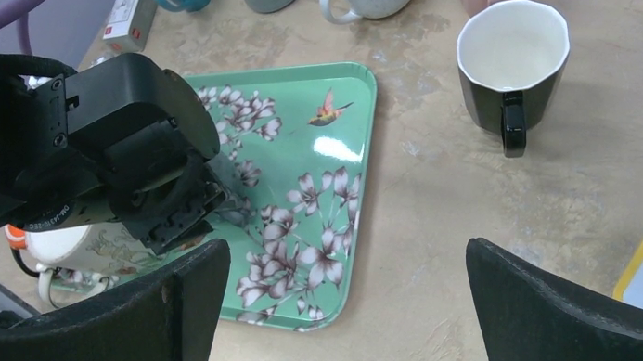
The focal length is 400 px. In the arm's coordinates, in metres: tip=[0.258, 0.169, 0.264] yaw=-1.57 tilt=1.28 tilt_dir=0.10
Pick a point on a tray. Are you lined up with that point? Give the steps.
Tray: at (293, 113)
Where the gripper would land if it went straight down: (443, 313)
Gap right in the image ≈ -0.159 m
Gap up in the image ≈ 0.242 m
Image right, in the arm's axes = (cos(yaw), sin(yaw)) = (cos(-1.57), sin(-1.57)) = (0.001, -1.000)
Image up, in the arm's axes = (-sin(yaw), cos(yaw)) = (1.000, 0.001)
Move = gap right × image right + gap up × image up = -0.159 × (0.001, -1.000) + 0.242 × (1.000, 0.001) = (0.242, 0.159) m
Target = tip + move = (0.258, 0.169) + (0.242, 0.159) = (0.500, 0.328) m
Length of the move = √(0.242² + 0.159²) = 0.290 m
Lined up (within 0.02 m)? 0.290 ≥ 0.02, so no
